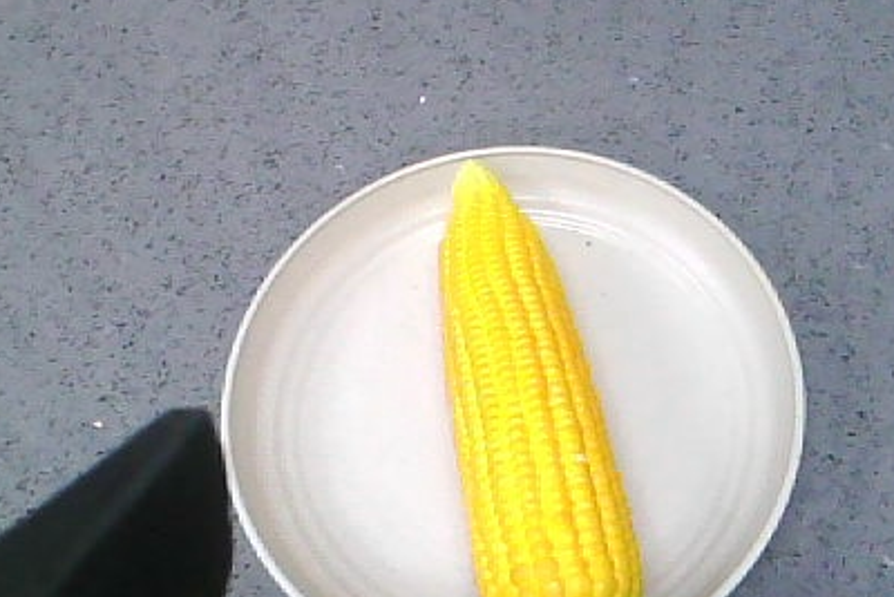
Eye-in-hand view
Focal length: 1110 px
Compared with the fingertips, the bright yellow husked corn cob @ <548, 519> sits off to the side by 0.004 metres to the left.
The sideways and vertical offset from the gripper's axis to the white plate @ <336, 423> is 0.079 metres to the left and 0.148 metres down.
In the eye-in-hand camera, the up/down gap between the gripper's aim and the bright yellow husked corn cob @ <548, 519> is 0.136 metres down.
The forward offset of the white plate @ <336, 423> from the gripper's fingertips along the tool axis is 0.235 metres.
